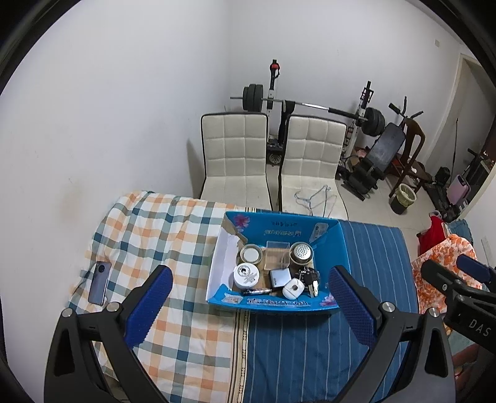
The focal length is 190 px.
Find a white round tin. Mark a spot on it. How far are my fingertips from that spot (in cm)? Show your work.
Where the fingertips would meet: pixel (248, 259), depth: about 13.1 cm
White round tin: pixel (246, 274), depth: about 46.1 cm
Ahead = object depth - fingertip depth = 46.1 - 13.1 = 33.0 cm
Right of the fingertips: about -0.6 cm
Down from the fingertips: about 12.7 cm
Straight-line distance = sqrt(ahead^2 + right^2 + down^2) = sqrt(33.0^2 + (-0.6)^2 + 12.7^2) = 35.4 cm
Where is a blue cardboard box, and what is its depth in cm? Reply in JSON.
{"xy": [333, 248], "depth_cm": 47.0}
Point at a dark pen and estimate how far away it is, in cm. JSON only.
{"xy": [257, 291], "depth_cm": 44.8}
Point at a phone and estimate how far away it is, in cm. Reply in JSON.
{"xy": [100, 282], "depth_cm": 43.4}
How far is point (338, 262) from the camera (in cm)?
43.5
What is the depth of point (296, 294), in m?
0.423
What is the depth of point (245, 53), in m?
1.452
